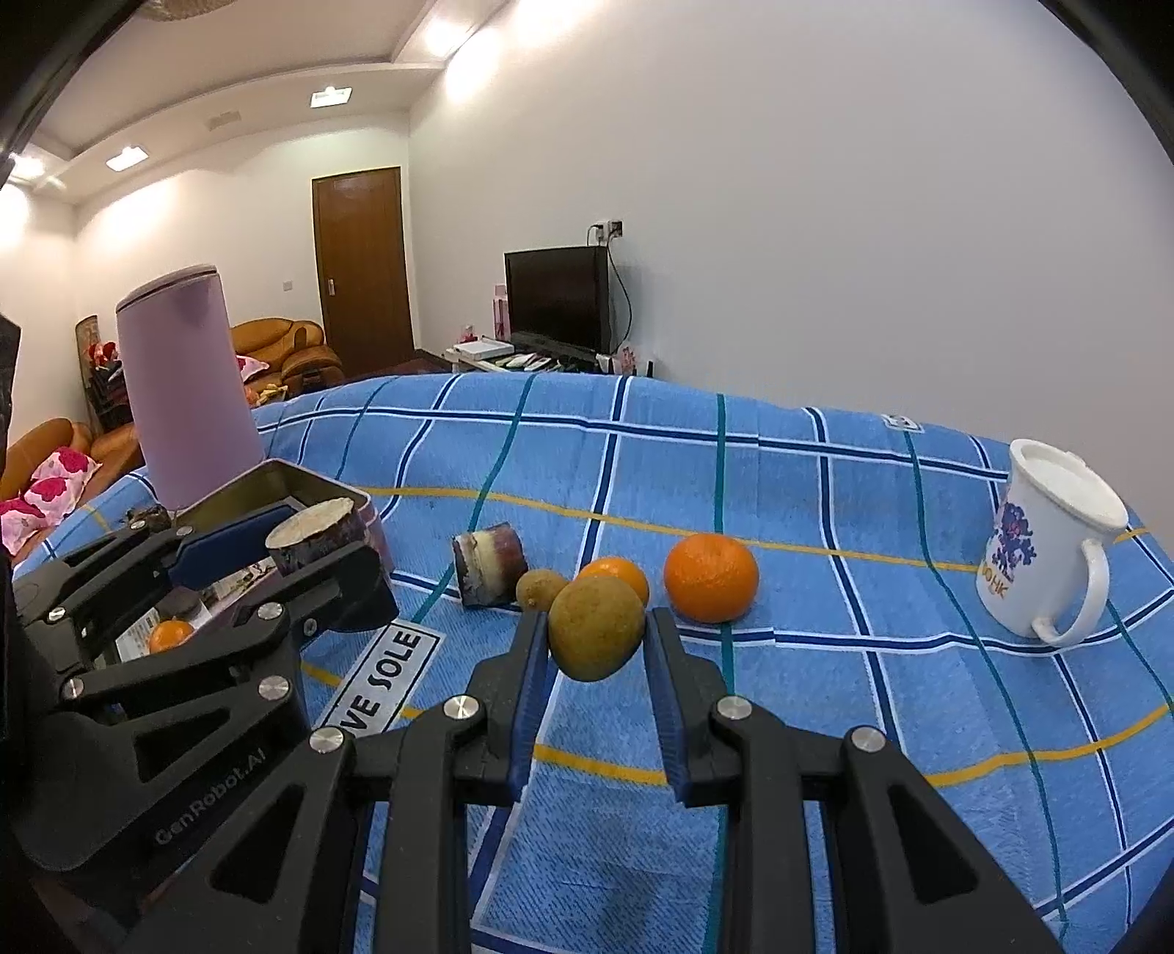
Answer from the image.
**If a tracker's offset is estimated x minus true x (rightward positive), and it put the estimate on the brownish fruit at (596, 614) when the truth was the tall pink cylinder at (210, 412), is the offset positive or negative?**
positive

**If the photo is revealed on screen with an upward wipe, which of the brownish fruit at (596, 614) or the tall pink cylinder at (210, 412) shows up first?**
the brownish fruit

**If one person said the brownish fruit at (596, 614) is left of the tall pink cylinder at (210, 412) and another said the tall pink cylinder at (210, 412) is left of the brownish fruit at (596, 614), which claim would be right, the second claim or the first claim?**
the second claim

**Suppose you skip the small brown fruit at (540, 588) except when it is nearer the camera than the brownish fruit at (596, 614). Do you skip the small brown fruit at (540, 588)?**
yes

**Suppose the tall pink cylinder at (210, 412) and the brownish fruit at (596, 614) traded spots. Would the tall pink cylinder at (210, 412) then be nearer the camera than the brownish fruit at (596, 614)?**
yes

